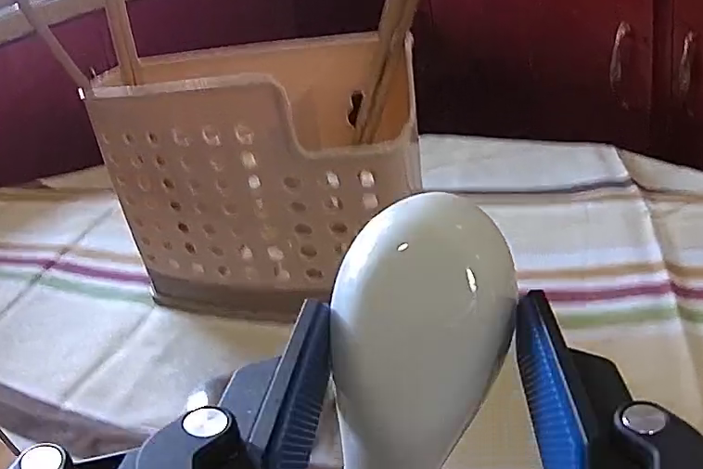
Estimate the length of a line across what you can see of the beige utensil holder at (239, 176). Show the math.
Physical span ≈ 15.8 cm
Opposite edges: (245, 45), (272, 316)
Span in the image = √((272 − 245)² + (316 − 45)²) = 272 px
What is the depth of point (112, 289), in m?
0.357
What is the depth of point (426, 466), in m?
0.110
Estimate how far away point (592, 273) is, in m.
0.327
